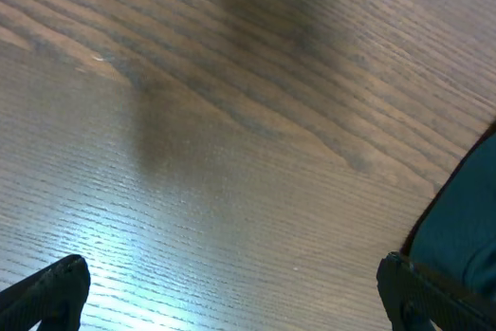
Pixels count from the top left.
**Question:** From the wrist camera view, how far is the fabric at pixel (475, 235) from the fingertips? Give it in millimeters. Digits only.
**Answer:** 253

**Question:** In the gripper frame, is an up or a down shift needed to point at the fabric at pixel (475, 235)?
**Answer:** down

